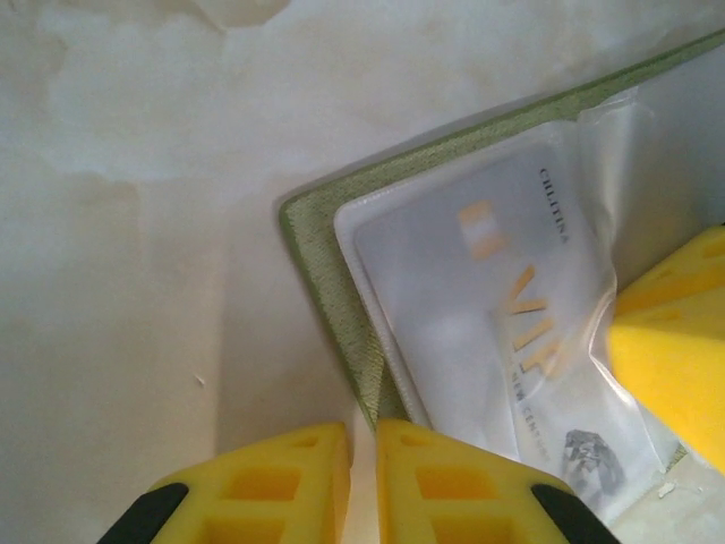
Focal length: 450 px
Query: For the surface at column 462, row 62 and the surface at column 552, row 516, which is farther from the camera?
Result: The surface at column 462, row 62 is the more distant one.
Query: Less than 140 millimeters from the camera: is that where the surface at column 641, row 383 is? Return a boolean.
Result: True
Query: the surface at column 137, row 152 further from lens than the surface at column 659, row 142
Return a boolean.
Result: False
Query: Depth to the card holder seen at column 323, row 283, please. Give it in millimeters.
Result: 90 millimeters from the camera.
Query: Can you tell if the surface at column 262, row 241 is more than 40 millimeters away from the camera? Return a boolean.
Result: True
Query: Can you tell how far the surface at column 67, row 435 is from the camera, in millimeters?
Result: Its depth is about 76 millimeters.
